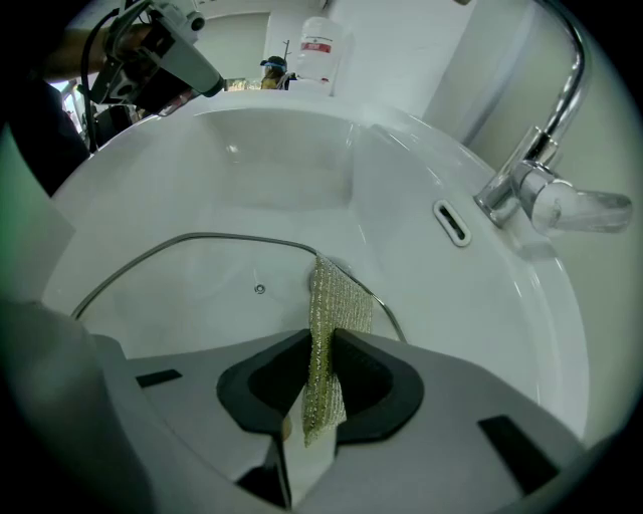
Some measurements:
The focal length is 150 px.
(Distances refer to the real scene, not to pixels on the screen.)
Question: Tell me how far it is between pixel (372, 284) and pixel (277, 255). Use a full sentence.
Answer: The real-world distance between pixel (372, 284) and pixel (277, 255) is approximately 13.6 cm.

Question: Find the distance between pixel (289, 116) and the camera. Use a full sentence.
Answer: The range from the camera to pixel (289, 116) is 23.3 cm.

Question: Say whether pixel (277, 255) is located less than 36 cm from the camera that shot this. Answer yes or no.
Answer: yes

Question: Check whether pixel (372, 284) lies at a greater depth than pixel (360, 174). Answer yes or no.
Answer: no

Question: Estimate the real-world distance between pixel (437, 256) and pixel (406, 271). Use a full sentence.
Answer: Between pixel (437, 256) and pixel (406, 271), the distance is 4.2 cm.

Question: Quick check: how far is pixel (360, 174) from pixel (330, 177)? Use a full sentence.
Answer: The vector from pixel (360, 174) to pixel (330, 177) has a length of 7.5 cm.

